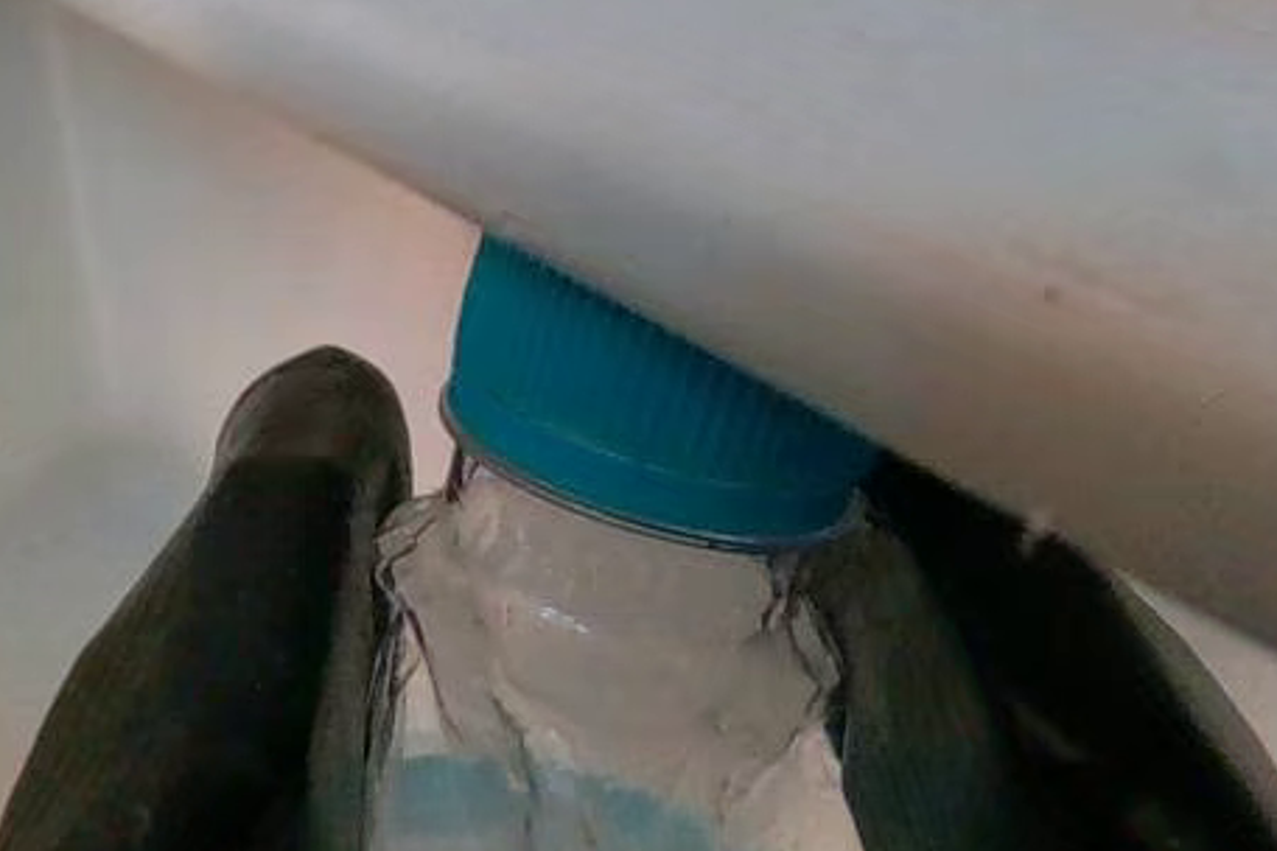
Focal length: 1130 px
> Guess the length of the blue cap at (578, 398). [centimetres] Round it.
3
